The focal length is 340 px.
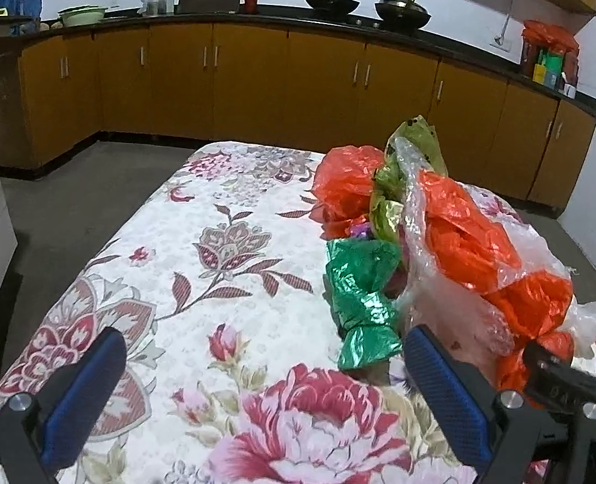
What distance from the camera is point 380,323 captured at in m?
0.231

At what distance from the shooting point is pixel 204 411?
0.610 ft

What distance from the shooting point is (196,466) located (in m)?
0.155

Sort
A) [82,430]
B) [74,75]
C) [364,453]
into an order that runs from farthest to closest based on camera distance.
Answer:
[74,75] > [364,453] > [82,430]

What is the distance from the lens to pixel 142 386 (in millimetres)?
190

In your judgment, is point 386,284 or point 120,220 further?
point 120,220

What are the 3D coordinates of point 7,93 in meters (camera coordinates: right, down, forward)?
(-1.387, -0.727, 1.050)

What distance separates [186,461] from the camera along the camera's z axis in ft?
0.512

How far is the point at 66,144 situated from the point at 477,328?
1.976 m

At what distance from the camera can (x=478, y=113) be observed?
151.0 centimetres

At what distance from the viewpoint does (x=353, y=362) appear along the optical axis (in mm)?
221

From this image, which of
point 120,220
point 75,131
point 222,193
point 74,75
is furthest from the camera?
point 75,131

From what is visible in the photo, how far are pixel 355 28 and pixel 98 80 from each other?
146.0cm

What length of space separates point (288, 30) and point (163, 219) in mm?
1447

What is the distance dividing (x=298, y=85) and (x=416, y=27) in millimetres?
785

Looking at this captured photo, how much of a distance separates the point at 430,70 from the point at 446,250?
1.618 meters

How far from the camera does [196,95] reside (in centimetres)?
161.1

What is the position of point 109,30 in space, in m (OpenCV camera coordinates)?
(-1.029, -1.194, 1.395)

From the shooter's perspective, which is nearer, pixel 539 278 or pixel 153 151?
pixel 539 278

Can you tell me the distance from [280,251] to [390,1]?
176.4 cm

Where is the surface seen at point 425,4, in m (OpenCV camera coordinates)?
(0.853, -1.495, 1.644)

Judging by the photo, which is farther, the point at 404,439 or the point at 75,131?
the point at 75,131

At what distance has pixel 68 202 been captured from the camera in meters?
1.228
